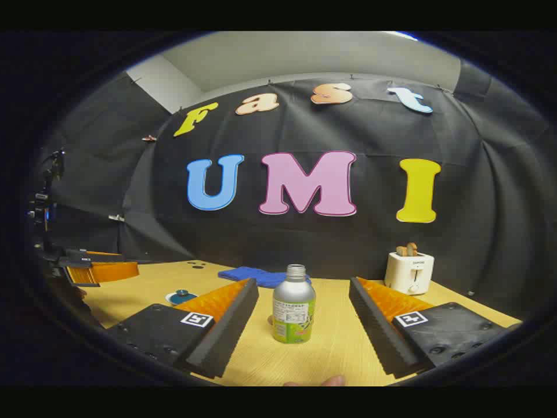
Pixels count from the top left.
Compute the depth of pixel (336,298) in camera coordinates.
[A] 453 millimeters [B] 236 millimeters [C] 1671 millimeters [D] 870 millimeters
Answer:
[A]
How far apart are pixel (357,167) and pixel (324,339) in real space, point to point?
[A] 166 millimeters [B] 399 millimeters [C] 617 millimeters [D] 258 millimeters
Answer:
[C]
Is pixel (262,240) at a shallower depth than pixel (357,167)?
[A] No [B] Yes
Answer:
[A]
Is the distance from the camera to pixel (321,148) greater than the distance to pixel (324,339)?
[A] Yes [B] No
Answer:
[A]
